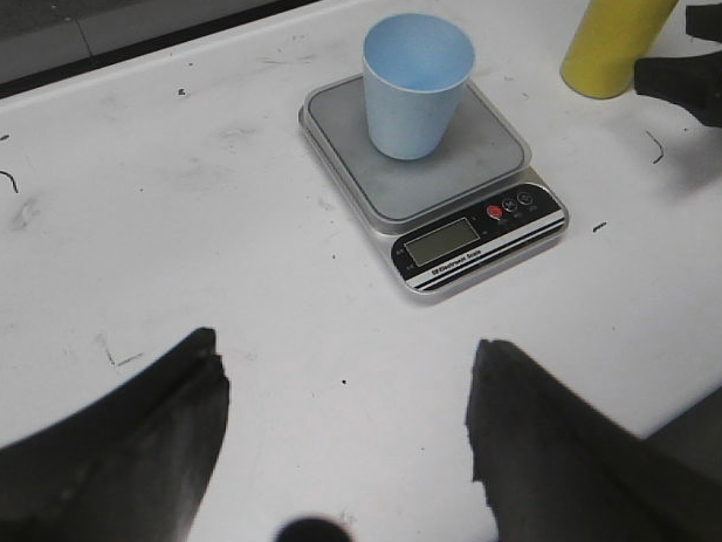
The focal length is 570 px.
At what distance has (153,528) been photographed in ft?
0.28

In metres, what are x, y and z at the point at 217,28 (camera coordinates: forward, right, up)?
(0.549, -0.140, 0.235)

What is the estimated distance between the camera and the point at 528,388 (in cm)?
9.5

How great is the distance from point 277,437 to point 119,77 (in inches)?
13.92

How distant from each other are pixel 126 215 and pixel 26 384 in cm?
13.7

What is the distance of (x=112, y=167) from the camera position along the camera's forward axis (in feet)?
1.52

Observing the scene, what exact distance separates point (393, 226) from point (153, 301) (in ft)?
0.59

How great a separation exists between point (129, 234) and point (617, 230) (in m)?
0.38

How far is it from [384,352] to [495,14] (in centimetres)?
39.1

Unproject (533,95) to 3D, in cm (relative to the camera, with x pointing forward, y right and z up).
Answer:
(52.9, 16.0, 16.3)

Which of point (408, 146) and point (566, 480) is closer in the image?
point (566, 480)

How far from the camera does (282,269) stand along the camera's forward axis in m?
0.43

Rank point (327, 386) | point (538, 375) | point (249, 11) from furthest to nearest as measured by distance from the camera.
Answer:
point (249, 11)
point (327, 386)
point (538, 375)

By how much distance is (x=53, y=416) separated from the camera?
36.9 cm

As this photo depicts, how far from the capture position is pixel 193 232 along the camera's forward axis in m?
0.44

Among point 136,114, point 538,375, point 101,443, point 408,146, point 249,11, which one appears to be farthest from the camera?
point 249,11

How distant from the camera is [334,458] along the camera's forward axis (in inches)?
14.34

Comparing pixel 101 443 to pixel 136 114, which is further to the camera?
pixel 136 114

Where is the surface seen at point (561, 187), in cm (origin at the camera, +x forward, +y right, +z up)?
(47.7, 16.7, 6.9)

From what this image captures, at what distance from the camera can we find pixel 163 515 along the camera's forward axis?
0.09 m

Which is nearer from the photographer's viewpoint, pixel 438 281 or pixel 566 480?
pixel 566 480

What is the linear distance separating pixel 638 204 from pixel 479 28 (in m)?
0.24

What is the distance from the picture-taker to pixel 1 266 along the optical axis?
417mm
